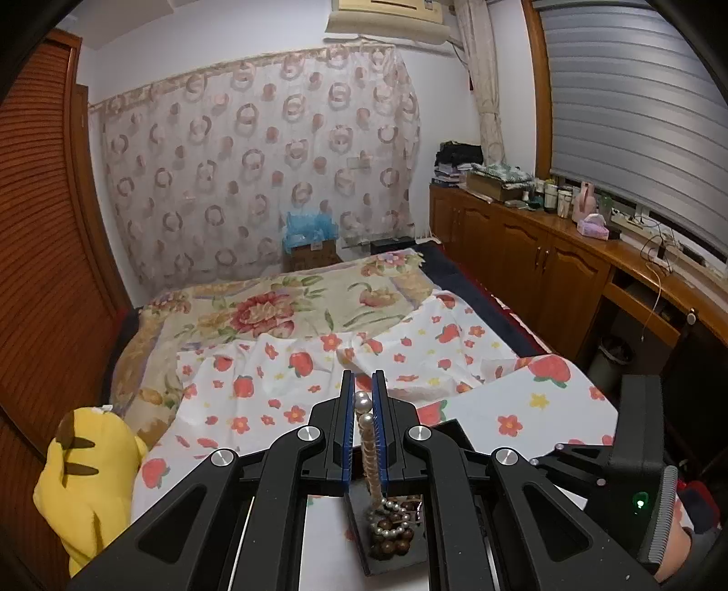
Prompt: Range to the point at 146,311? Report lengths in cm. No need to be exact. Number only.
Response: 97

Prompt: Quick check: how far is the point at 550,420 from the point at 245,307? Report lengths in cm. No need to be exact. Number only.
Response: 110

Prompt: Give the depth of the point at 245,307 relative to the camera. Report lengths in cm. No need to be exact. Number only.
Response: 109

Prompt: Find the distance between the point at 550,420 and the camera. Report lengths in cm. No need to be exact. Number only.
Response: 29

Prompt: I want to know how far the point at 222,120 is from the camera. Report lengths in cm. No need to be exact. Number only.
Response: 133

